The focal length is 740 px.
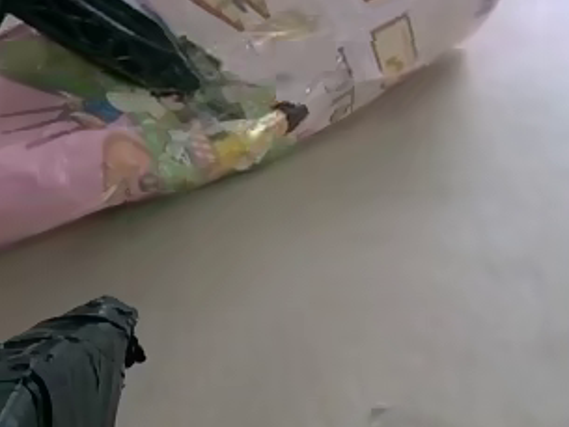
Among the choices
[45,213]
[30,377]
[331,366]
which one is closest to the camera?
[30,377]

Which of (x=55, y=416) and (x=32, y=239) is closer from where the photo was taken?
(x=55, y=416)

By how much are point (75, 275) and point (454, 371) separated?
5.24 inches

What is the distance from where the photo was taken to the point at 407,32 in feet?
1.03

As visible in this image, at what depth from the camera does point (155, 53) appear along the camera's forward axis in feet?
0.91

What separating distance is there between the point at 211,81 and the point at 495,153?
113mm

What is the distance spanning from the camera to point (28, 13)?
26.3cm

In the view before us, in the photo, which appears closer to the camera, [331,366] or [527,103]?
[331,366]

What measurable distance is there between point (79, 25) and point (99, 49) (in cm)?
1.1

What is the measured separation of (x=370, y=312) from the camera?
0.771ft

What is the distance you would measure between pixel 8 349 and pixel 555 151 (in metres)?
0.25

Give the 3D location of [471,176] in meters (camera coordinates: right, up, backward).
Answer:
(0.071, 0.014, -0.281)

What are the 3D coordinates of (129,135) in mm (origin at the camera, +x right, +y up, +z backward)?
(-56, 28, -270)

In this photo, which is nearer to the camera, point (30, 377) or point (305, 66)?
point (30, 377)

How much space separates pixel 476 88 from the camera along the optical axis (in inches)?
12.71

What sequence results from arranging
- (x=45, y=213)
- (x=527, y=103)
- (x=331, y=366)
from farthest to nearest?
(x=527, y=103), (x=45, y=213), (x=331, y=366)

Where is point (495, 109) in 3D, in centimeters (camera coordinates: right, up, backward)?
(8.9, 4.3, -31.1)

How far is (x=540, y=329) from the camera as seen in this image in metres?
0.22

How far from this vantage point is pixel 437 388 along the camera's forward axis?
21.0 centimetres

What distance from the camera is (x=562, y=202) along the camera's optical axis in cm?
26.6

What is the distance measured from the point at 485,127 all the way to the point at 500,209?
49 mm

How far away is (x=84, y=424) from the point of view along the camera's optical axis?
0.274ft

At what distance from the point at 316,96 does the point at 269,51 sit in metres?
0.03
